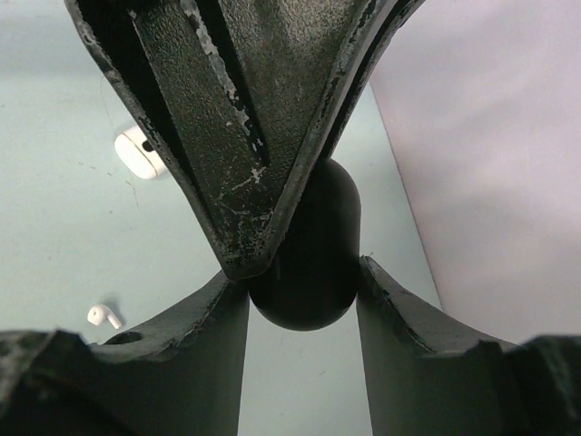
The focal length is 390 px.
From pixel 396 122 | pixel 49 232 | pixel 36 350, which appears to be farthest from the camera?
pixel 396 122

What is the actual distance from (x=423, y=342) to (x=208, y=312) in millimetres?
48

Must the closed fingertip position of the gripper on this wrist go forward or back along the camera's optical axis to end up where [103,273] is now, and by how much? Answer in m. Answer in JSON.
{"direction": "forward", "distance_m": 0.222}

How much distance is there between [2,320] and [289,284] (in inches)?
12.43

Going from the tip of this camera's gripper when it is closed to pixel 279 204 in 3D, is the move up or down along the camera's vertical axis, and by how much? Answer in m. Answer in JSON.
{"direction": "up", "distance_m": 0.021}

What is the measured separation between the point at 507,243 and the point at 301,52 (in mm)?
501

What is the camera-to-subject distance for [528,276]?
0.48 m

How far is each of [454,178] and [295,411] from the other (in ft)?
1.21

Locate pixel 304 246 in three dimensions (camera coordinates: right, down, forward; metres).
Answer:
(0.004, 0.009, 0.122)

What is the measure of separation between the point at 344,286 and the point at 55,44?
1.376 ft

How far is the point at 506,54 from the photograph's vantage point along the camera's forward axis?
45.3cm

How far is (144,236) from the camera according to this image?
1.305 feet

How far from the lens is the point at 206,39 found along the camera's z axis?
8.4cm

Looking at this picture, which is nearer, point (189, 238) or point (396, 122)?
point (189, 238)

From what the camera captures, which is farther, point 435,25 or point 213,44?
point 435,25

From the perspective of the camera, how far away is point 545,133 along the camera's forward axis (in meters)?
0.43

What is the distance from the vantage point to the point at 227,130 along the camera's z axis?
9.3 cm

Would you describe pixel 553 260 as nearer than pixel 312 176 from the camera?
No

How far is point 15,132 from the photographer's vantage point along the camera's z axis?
363 millimetres

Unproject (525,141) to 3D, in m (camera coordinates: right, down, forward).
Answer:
(0.280, -0.092, 0.453)

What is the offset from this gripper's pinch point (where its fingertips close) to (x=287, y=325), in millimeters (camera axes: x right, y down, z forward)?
(-6, 20, -14)

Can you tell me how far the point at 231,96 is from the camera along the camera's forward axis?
0.09 meters

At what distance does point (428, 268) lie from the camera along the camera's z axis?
59.4cm

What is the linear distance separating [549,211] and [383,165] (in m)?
0.23

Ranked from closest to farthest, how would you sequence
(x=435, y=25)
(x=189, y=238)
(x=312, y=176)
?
(x=312, y=176)
(x=189, y=238)
(x=435, y=25)

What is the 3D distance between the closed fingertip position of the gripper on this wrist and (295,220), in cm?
3.5

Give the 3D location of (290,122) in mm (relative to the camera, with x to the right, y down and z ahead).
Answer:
(0, -22, 90)
